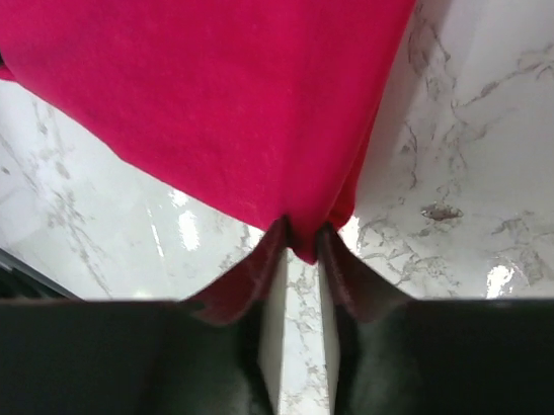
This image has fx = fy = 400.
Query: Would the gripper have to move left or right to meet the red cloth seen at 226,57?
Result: Left, that's it.
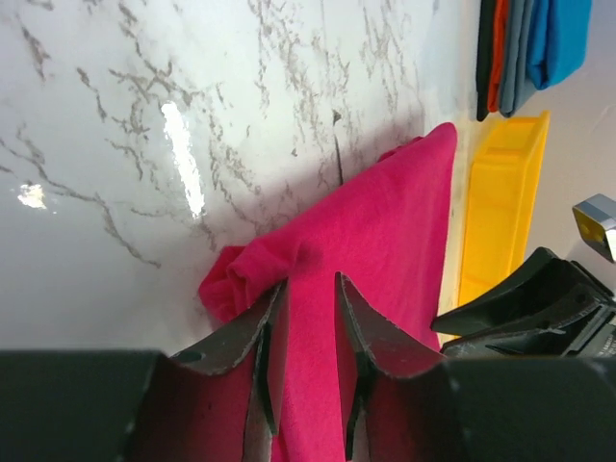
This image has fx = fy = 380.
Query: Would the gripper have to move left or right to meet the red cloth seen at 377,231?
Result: Right, that's it.
